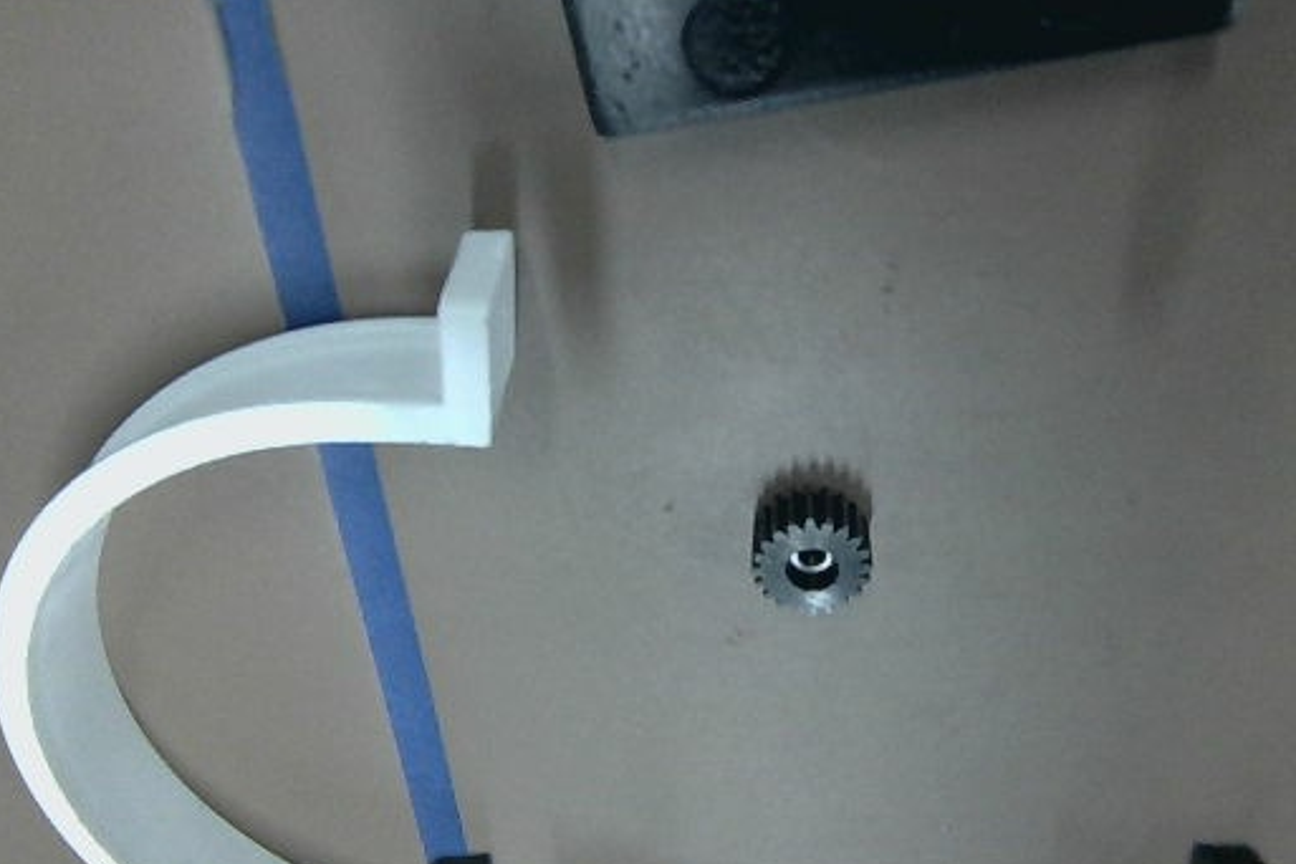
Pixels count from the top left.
The width of the small dark toothed gear is 21 mm.
From the lens, the small dark toothed gear is about 204 mm away.
